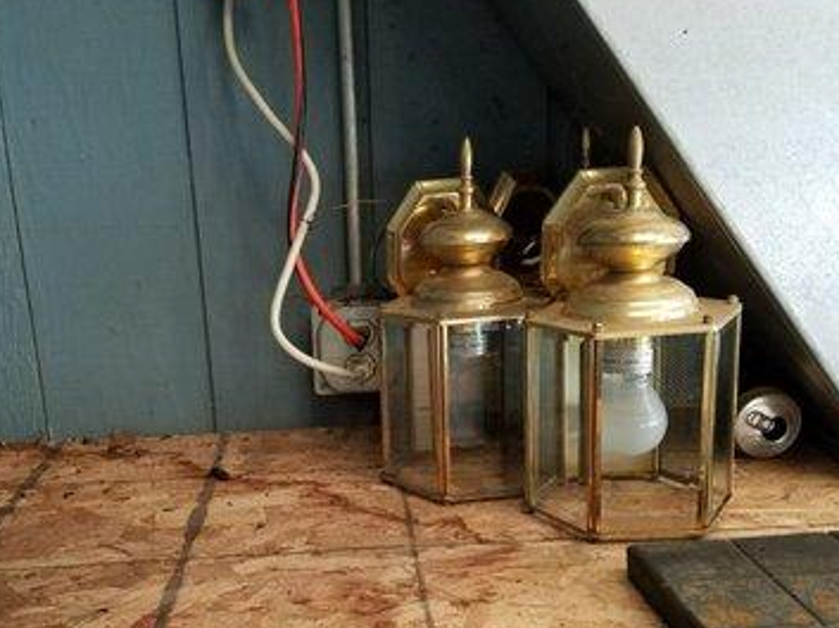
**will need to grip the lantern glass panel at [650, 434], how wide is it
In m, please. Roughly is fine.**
0.1

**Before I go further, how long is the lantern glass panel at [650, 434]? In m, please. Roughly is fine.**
0.2

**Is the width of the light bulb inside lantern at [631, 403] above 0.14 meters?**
no

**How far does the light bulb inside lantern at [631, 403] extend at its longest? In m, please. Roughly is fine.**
0.1

